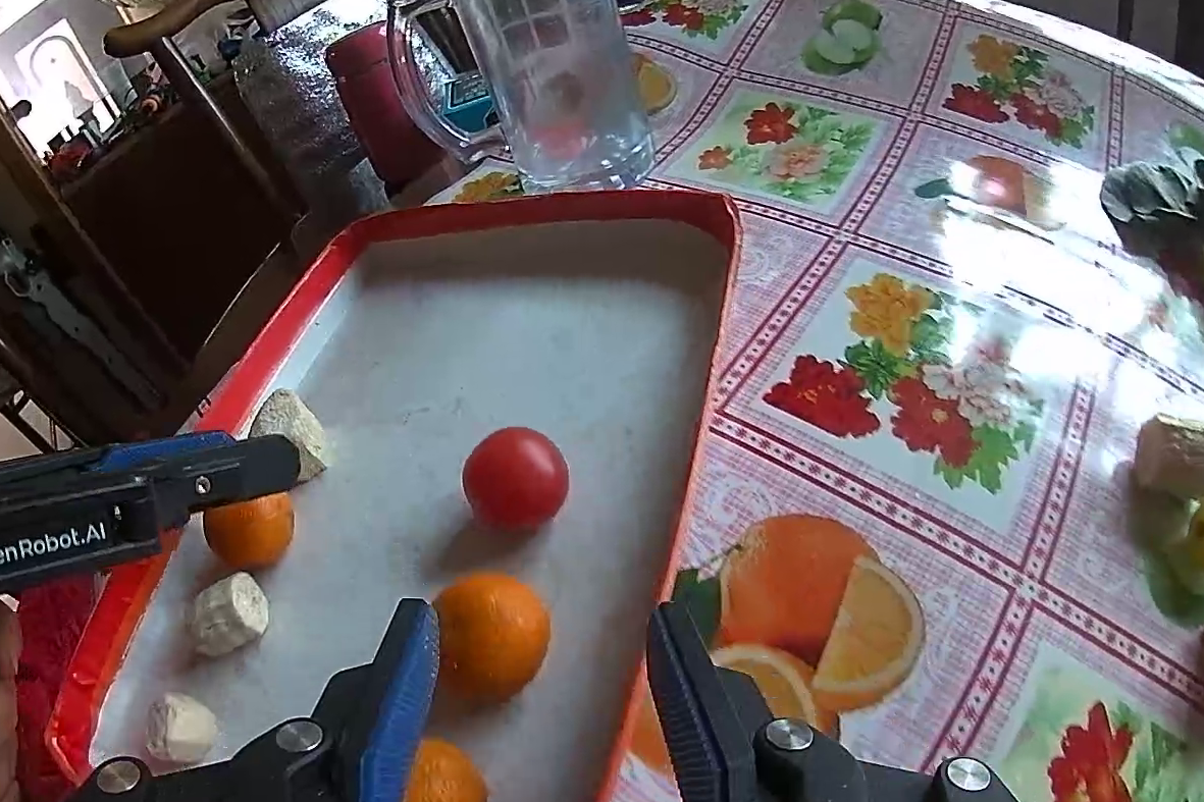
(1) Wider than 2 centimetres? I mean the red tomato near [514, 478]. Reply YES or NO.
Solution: YES
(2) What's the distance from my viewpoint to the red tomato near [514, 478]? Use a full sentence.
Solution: The distance between the lens and the red tomato near [514, 478] is 18.7 centimetres.
